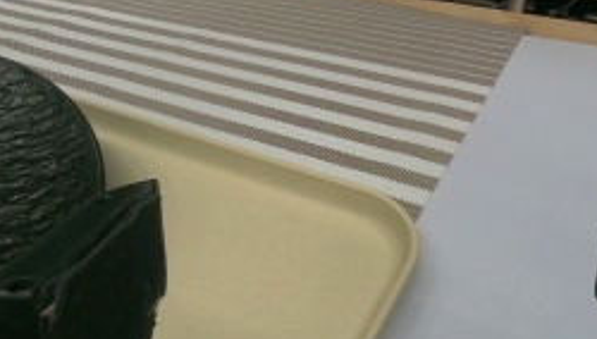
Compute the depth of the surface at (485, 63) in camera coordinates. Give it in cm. Approximately 34 centimeters.
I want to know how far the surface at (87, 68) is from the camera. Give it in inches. About 14 inches.
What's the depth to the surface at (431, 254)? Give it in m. The surface at (431, 254) sits about 0.21 meters away.
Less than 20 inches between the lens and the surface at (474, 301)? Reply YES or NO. YES
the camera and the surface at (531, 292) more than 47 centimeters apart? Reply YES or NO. NO
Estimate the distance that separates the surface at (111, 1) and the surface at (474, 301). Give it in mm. It's about 423 millimeters.
